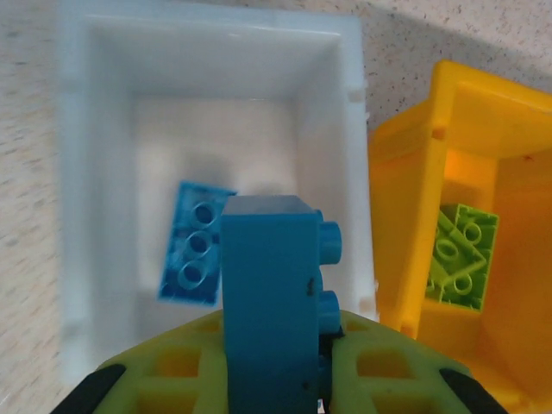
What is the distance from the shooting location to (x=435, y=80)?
0.501ft

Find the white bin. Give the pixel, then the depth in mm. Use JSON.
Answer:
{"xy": [77, 216], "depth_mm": 126}

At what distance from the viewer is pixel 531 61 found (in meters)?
0.258

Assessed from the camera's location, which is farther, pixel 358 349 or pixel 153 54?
pixel 153 54

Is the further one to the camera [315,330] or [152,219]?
[152,219]

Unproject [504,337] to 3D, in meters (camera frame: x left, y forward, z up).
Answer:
(-0.147, 0.212, -0.084)

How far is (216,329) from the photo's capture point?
3.02 inches

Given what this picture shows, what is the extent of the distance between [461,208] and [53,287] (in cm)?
24.8

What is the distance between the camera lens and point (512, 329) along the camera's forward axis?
209 millimetres

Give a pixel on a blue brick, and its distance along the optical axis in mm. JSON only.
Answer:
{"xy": [266, 293], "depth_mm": 62}

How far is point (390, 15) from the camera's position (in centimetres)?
23.6

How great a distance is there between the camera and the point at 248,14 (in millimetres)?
136

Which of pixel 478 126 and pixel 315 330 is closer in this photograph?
pixel 315 330

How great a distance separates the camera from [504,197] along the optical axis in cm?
23.2

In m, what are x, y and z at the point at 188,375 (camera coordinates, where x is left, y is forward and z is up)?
(0.016, 0.063, -0.032)

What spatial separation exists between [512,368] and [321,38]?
0.725 feet

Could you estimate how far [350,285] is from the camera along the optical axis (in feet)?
0.457

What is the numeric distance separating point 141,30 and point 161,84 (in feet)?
0.166

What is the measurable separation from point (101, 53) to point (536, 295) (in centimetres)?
26.5
